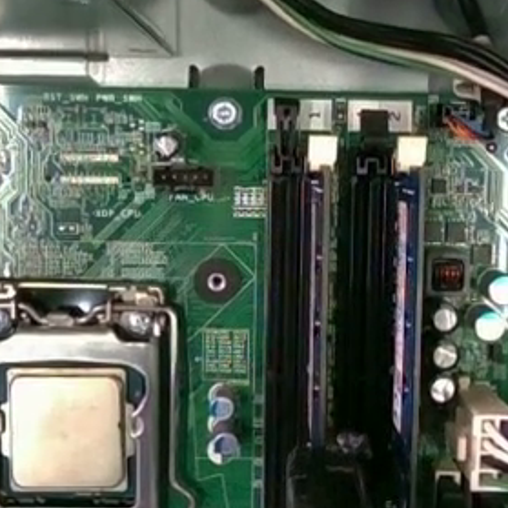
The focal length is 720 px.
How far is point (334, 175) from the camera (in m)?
0.174
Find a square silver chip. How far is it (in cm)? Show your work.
Pixel: (66, 441)
Edge pixels: (65, 368), (65, 492)
Span in pixels = 492 - 368 = 124 px
Physical span ≈ 3.3 cm
Depth = focal length * physical span / span in pixels = 720 * 3.3 / 124 = 19.2 cm
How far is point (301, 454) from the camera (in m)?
0.167
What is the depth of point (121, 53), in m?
0.184
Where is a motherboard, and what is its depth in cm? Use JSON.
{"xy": [20, 328], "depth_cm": 18.3}
